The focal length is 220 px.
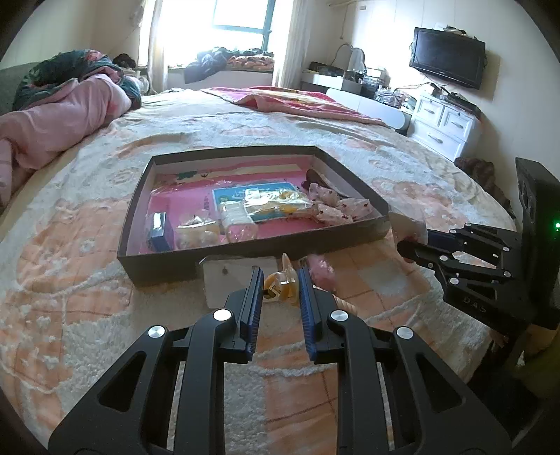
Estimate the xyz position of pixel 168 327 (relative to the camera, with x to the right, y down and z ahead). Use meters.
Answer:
(-0.085, 0.080, 0.136)

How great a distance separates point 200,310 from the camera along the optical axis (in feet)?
0.505

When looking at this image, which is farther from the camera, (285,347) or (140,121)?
(140,121)

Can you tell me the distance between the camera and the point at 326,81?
84.58 inches

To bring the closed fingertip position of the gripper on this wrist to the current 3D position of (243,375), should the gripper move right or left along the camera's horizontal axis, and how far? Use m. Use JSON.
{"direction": "left", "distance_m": 0.024}

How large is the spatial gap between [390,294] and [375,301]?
0.021m

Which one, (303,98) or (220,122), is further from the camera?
(303,98)

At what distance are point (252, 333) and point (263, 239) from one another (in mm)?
109

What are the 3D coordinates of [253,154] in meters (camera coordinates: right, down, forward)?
(-0.045, -0.119, 0.361)

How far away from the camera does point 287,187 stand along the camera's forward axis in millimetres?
321

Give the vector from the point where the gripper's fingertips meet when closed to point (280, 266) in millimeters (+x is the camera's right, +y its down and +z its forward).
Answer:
(1, 4, 58)

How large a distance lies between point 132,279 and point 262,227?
0.149m

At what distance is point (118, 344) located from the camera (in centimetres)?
11.1

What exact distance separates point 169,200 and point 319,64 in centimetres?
315.9

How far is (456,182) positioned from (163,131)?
2.999 feet

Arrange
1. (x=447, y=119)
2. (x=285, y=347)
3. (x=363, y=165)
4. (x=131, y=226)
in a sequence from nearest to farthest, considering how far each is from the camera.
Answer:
(x=285, y=347) < (x=131, y=226) < (x=363, y=165) < (x=447, y=119)

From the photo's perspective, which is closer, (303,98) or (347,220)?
(347,220)

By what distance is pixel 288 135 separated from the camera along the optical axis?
21.93 inches

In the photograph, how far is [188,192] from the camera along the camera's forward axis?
283 mm

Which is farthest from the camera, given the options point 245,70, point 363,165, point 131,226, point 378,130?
point 245,70

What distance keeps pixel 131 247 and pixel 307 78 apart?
120.80 inches

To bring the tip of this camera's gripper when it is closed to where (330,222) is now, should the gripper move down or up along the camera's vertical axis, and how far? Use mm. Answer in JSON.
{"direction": "up", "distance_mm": 36}

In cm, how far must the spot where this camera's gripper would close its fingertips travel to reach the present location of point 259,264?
5.2

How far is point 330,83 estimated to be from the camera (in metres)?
2.097

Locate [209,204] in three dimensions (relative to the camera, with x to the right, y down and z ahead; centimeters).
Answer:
(-8.8, -2.3, 26.2)

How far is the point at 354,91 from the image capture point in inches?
79.24

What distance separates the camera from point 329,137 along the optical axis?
60.4cm
